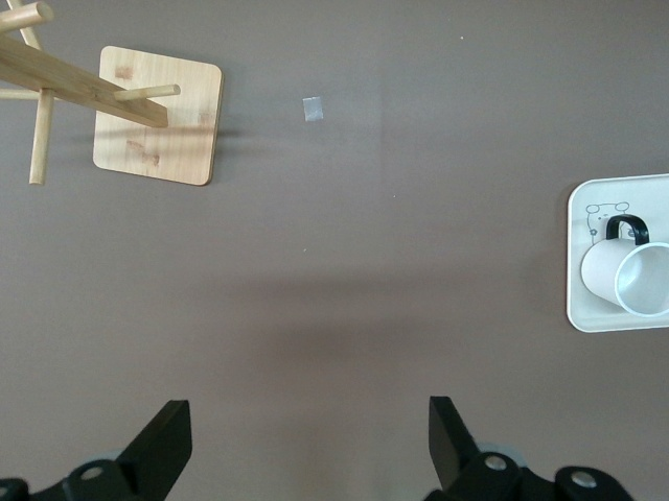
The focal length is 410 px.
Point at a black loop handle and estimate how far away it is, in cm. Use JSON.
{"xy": [640, 229], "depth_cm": 50.0}
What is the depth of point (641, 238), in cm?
49.8
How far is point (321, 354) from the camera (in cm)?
59.2
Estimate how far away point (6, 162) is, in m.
0.558
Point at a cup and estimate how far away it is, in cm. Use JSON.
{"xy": [614, 281], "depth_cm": 49.8}
